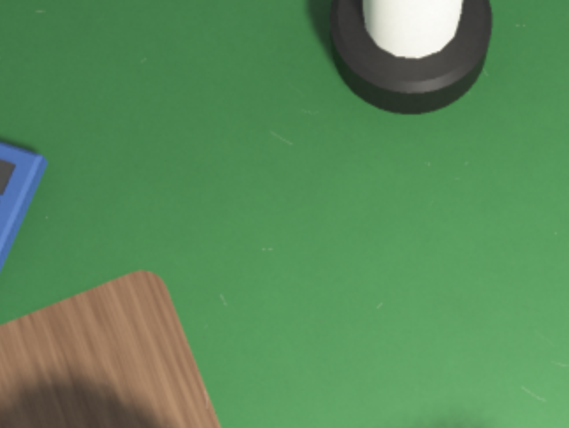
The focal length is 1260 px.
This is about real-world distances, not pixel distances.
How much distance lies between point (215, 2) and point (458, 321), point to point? about 0.208 m
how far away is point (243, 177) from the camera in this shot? about 0.624 m
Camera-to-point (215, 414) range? about 0.588 m
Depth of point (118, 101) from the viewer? about 0.641 m
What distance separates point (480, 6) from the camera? about 0.607 m
